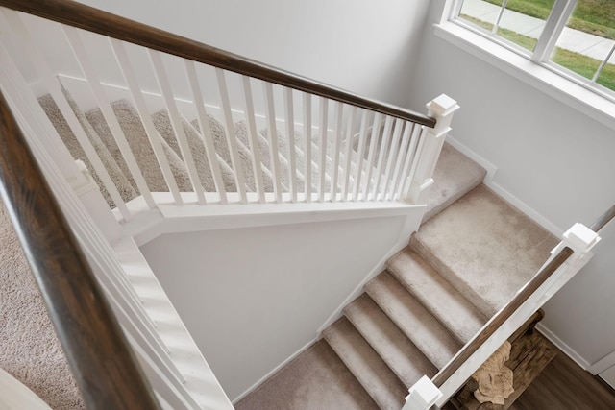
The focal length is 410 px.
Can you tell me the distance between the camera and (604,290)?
2.97 metres

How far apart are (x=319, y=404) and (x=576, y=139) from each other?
2.76m

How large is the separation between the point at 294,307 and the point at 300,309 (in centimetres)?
11

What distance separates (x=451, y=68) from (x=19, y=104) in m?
3.30

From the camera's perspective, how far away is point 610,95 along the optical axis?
2760mm

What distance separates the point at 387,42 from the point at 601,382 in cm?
330

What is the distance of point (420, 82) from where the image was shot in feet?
12.8

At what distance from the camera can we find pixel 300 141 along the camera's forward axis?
3.31 m

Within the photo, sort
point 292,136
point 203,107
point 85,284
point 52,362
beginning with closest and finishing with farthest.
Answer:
point 85,284 < point 52,362 < point 203,107 < point 292,136

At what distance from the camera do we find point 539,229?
3457 mm

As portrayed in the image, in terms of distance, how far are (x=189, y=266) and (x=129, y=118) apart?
39.5 inches

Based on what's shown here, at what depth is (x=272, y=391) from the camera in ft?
11.0

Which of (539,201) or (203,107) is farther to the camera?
(539,201)

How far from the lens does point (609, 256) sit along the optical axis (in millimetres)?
2846

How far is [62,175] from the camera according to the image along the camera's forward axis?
1.27 m

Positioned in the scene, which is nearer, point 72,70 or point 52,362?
point 52,362

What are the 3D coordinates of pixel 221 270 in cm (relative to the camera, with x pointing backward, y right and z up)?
(-202, -42, -32)

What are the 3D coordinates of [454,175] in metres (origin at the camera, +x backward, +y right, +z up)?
(-3.67, 1.30, 0.26)

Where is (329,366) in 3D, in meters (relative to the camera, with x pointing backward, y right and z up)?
(-3.51, 0.18, -1.36)

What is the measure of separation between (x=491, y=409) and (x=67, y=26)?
3477 millimetres

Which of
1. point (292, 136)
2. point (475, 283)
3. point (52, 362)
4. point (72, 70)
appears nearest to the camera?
point (52, 362)

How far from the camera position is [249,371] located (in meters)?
3.07

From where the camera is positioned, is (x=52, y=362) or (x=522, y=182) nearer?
(x=52, y=362)
